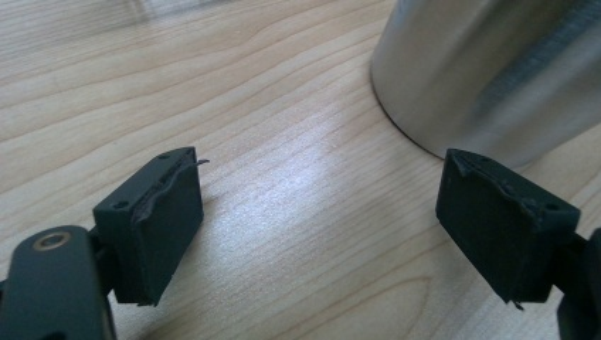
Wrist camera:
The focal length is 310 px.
In terms of distance from the camera, does point column 478, row 197 exceed point column 393, row 248? Return a boolean.
Answer:
False
Say how far point column 391, row 254 is from point column 332, row 197.
Answer:
Approximately 28 millimetres.
How far do you reckon point column 323, row 189 is from point column 413, row 172?
Answer:
Approximately 37 millimetres.
